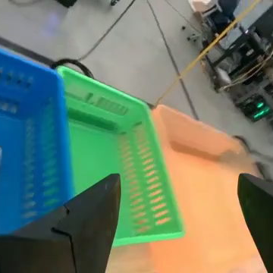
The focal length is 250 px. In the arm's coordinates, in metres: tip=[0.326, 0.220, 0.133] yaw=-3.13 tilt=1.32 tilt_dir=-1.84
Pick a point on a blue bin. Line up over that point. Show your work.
Blue bin: at (10, 181)
Going straight down, the gripper lands at: (32, 263)
Gap right in the image ≈ -0.039 m
Gap up in the image ≈ 0.046 m
Image right, in the arm's axes = (cos(yaw), sin(yaw)) = (cos(-3.13), sin(-3.13)) = (-1.000, -0.012)
Image up, in the arm's axes = (-sin(yaw), cos(yaw)) = (0.012, -1.000)
Move = gap right × image right + gap up × image up = -0.039 × (-1.000, -0.012) + 0.046 × (0.012, -1.000) = (0.040, -0.046) m
Goal = tip + move = (0.326, 0.220) + (0.040, -0.046) = (0.366, 0.174) m
Distance to move = √(0.040² + (-0.046)²) = 0.061 m
Lined up before the move (within 0.02 m)? 0.061 ≥ 0.02, so no
